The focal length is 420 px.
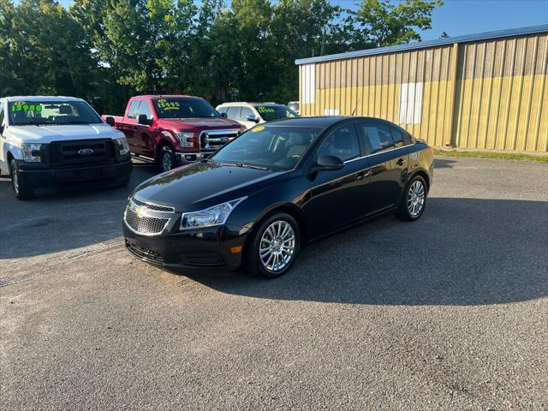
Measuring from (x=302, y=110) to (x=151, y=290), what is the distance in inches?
665

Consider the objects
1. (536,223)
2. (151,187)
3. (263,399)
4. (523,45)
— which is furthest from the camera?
(523,45)

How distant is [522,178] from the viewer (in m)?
9.75

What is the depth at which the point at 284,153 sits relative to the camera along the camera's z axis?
5066 mm

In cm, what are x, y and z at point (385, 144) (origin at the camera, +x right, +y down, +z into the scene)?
(156, -86, 591)

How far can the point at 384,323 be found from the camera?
352 centimetres

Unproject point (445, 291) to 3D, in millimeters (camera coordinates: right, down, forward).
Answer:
(1645, 825, 4043)

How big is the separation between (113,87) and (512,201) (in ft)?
105

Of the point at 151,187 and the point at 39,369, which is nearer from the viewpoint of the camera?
the point at 39,369

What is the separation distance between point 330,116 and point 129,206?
114 inches

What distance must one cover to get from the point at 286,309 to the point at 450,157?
11.4 metres

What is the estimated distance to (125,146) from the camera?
861cm

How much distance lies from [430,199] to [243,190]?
192 inches

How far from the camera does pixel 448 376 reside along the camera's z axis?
2834 mm

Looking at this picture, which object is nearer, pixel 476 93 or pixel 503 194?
pixel 503 194

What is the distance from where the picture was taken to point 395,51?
15.7 m

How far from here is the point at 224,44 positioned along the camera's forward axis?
3269 cm

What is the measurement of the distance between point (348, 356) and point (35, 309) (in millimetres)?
2880

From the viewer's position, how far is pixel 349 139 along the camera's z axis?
5410mm

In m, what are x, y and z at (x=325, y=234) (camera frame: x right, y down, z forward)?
(0.61, 0.34, 4.95)

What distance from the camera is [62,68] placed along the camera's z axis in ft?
107

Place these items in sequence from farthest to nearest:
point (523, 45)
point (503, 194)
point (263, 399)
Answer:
point (523, 45) > point (503, 194) > point (263, 399)

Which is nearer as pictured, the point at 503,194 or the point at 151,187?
the point at 151,187
